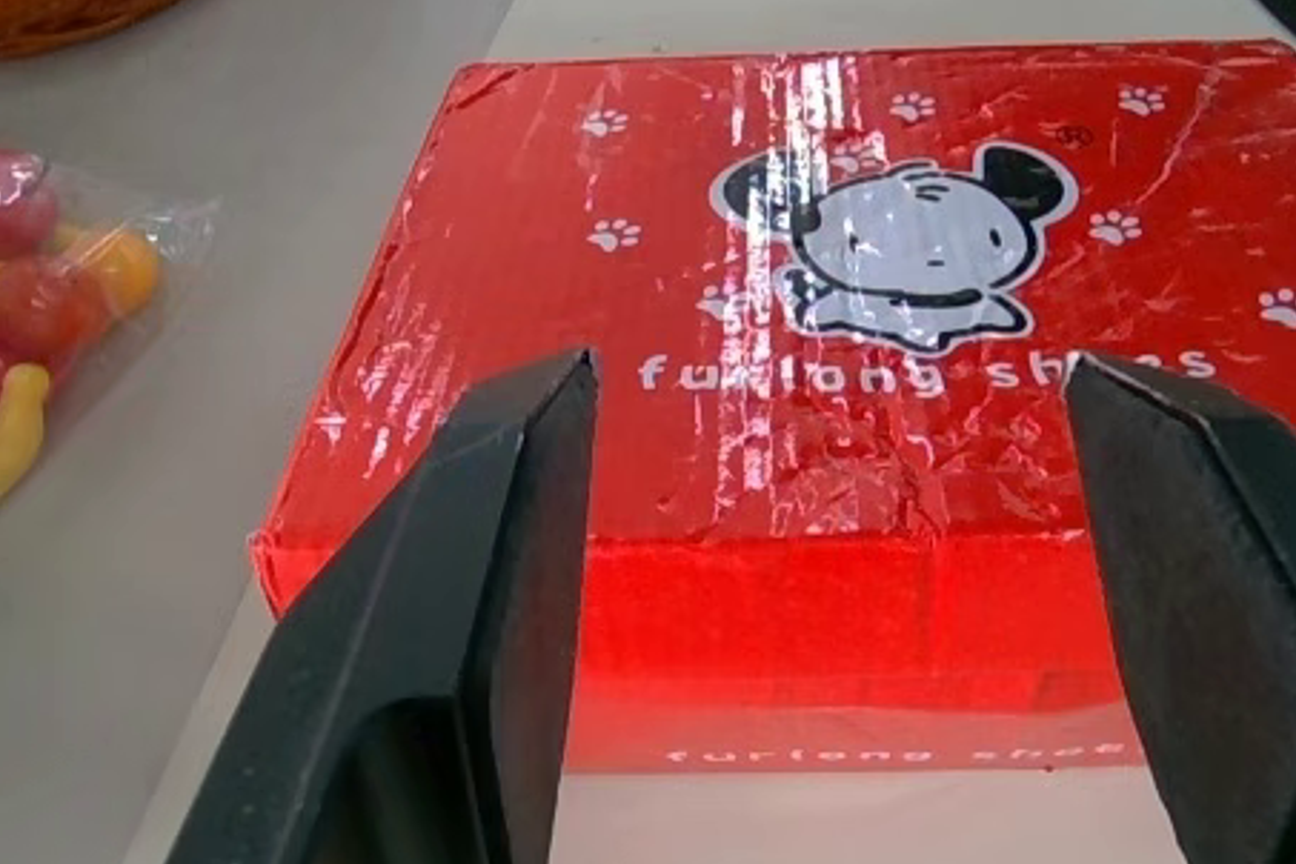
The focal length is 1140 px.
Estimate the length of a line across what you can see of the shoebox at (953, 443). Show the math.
Real size ≈ 15.4 cm
Edge pixels: (946, 51), (960, 763)
Size in pixels = √((960 − 946)² + (763 − 51)²) = 712 px
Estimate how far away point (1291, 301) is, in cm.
20.7
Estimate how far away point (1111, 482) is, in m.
0.094
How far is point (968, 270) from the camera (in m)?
0.213
